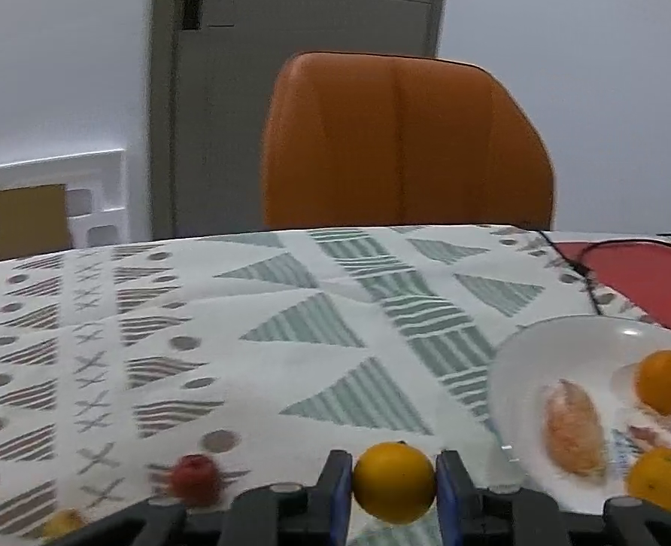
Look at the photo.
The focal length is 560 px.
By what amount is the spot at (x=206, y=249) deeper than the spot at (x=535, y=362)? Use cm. 17.0
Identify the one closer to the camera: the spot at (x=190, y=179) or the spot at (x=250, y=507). spot at (x=250, y=507)
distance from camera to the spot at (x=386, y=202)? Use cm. 81.4
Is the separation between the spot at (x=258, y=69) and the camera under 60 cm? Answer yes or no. no
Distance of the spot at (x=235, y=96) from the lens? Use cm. 159.5
